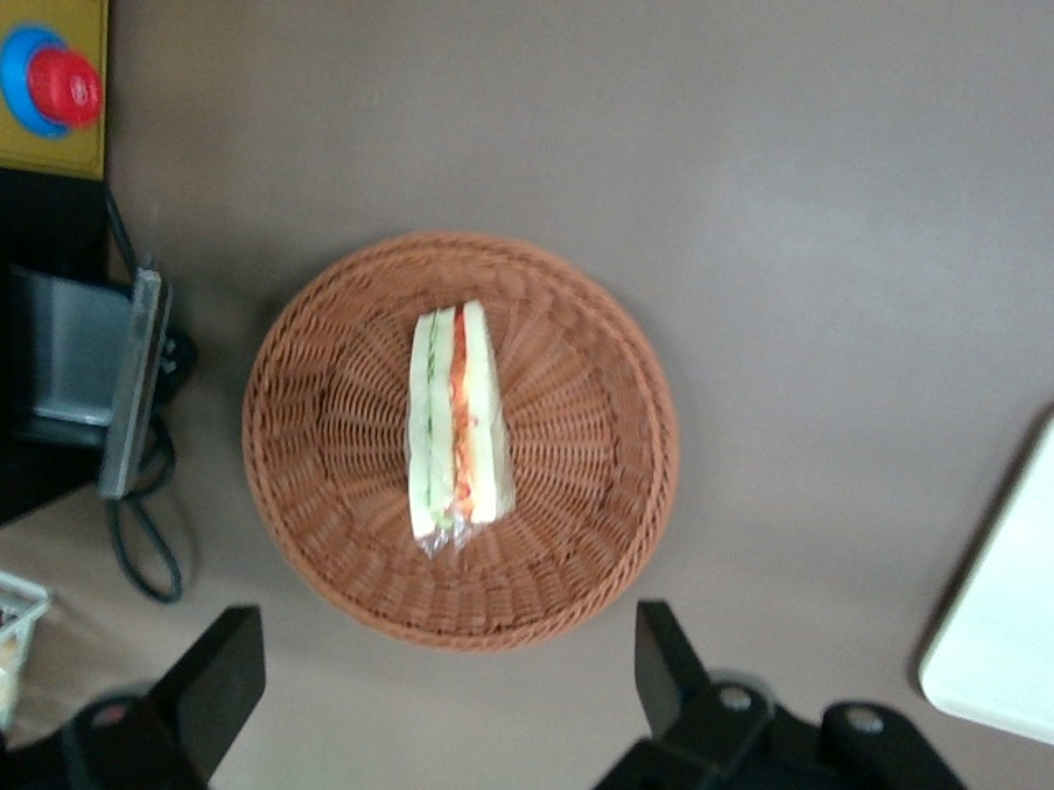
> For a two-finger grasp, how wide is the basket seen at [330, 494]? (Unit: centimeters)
28.9 centimeters.
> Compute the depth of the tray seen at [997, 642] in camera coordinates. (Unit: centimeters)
48.6 centimeters.
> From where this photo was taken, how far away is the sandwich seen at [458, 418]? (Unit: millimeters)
380 millimeters.
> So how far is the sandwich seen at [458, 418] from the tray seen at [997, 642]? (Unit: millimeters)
449 millimeters.
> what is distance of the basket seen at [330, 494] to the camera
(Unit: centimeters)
48.4 centimeters.
